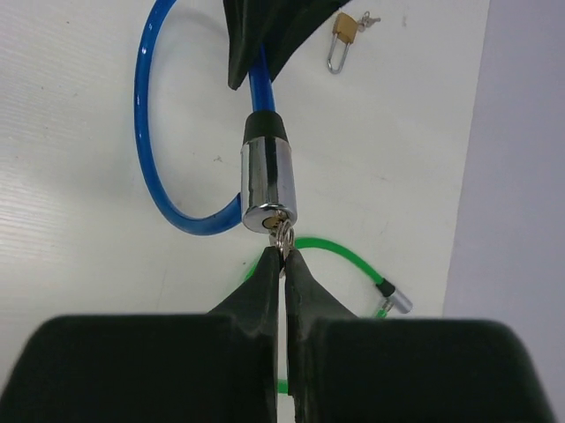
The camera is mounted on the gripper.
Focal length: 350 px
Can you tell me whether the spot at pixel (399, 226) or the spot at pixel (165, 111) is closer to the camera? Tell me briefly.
Should be the spot at pixel (165, 111).

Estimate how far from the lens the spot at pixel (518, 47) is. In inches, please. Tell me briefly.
22.0in from the camera.

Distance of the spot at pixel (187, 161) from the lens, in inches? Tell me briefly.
Maybe 13.2in.

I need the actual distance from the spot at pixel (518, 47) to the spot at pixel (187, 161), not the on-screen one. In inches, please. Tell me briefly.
Estimated: 22.5in.

